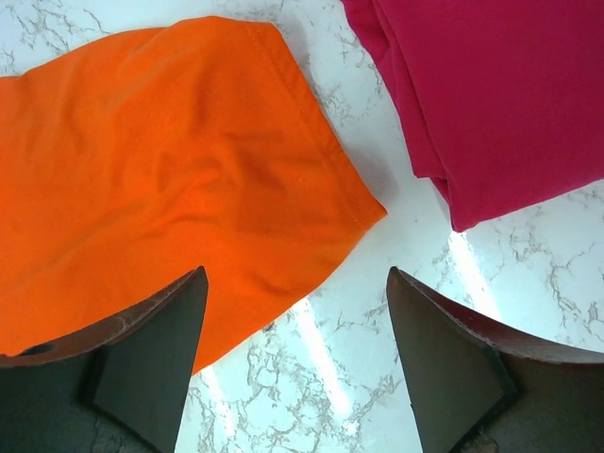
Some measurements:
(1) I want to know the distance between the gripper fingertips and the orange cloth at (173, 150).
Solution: Looks like 0.181m.
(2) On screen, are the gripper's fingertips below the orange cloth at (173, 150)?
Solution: Yes.
